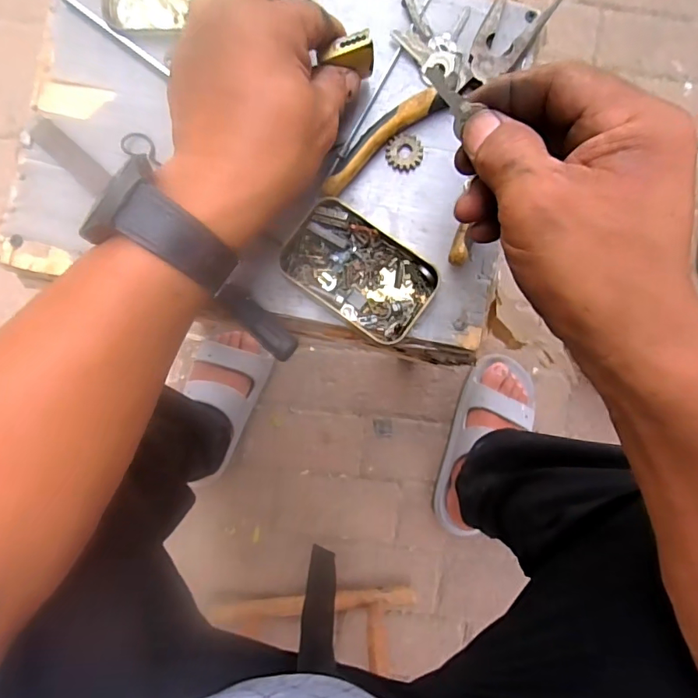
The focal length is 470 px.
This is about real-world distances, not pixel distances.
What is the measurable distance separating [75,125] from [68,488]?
0.25m

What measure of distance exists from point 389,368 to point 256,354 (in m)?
0.21

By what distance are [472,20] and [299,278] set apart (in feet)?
0.68

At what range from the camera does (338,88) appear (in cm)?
26.4

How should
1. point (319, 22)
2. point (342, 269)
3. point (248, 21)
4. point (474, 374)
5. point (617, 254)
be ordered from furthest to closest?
1. point (474, 374)
2. point (342, 269)
3. point (319, 22)
4. point (248, 21)
5. point (617, 254)

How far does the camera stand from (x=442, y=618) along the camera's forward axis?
73.4 centimetres

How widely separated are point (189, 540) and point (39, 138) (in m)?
0.61

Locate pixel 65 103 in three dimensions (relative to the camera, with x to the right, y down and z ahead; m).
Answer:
(-0.193, -0.167, 0.317)

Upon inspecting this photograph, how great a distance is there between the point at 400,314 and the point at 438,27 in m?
0.19

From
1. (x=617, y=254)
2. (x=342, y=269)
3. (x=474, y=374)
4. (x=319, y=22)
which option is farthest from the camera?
(x=474, y=374)

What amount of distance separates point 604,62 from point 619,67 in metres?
0.03

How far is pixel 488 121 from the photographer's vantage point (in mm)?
208

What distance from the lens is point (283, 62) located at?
213 mm

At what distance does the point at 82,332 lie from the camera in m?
0.20

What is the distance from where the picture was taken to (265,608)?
2.380 ft

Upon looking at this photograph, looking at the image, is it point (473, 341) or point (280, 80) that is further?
point (473, 341)

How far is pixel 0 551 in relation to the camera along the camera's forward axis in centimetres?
18.5

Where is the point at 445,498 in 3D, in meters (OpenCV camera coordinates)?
(0.144, 0.223, 0.699)

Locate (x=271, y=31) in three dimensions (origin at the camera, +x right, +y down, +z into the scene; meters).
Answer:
(-0.035, -0.142, 0.209)

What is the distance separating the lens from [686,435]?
180 mm

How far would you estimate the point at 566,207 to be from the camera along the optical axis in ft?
0.56

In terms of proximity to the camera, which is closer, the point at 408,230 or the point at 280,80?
the point at 280,80
